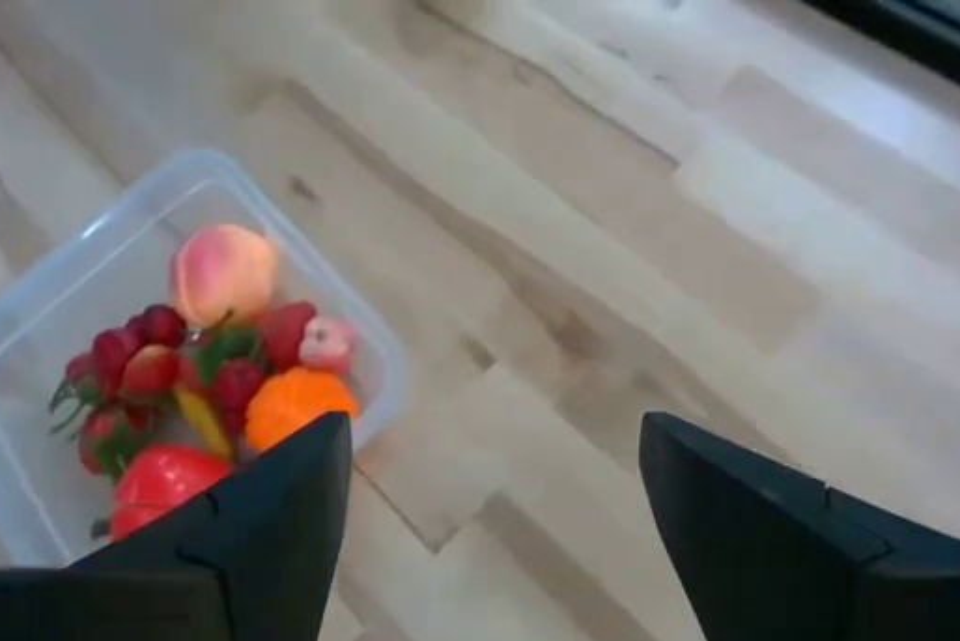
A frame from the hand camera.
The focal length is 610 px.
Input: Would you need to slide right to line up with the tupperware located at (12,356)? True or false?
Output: false
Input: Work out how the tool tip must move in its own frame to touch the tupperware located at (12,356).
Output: 8.8 inches to the left, 2.2 inches down and 6.8 inches forward
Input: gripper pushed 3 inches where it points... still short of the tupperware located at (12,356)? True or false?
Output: true
